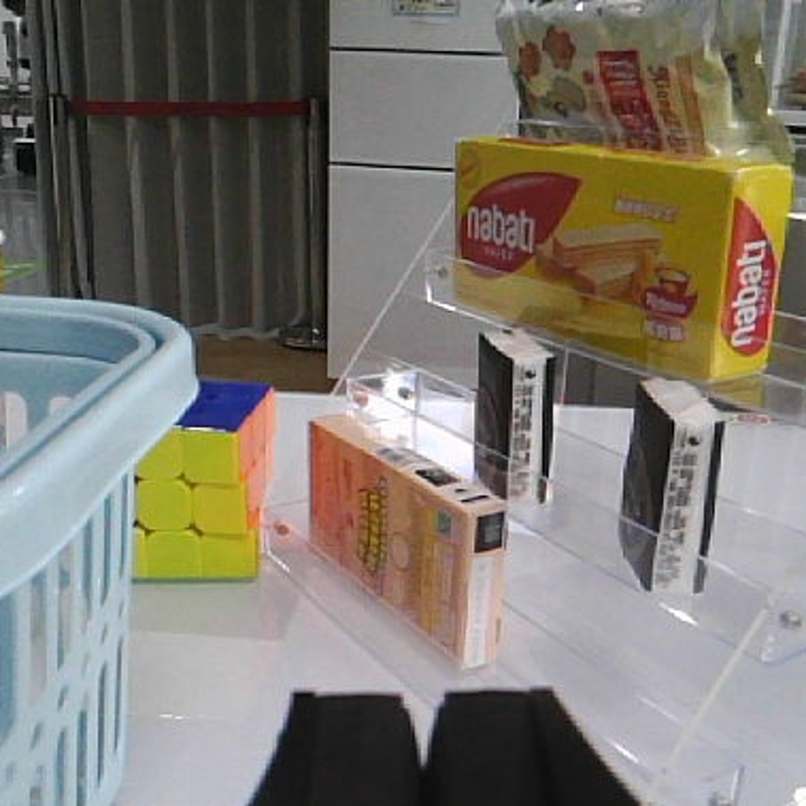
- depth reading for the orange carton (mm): 514
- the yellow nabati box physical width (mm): 91
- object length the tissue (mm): 83
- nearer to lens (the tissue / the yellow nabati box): tissue
